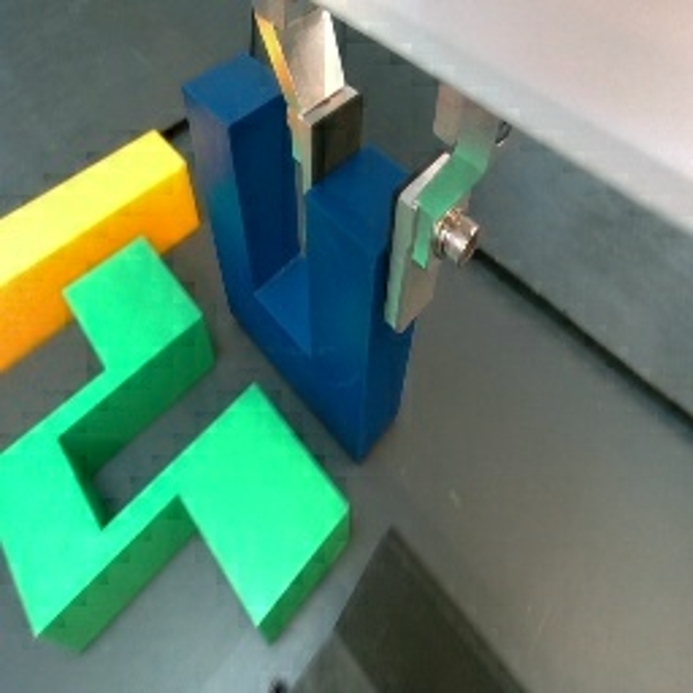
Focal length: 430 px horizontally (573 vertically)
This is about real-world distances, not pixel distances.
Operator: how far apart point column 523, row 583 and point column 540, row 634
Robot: It's about 1.5 centimetres.
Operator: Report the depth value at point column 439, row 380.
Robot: I'd say 22.5 centimetres.
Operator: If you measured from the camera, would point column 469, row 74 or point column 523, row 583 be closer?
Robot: It's point column 469, row 74.
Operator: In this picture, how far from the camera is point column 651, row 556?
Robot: 18.4 centimetres.
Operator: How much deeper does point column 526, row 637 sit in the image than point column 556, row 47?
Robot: 10.9 centimetres behind.
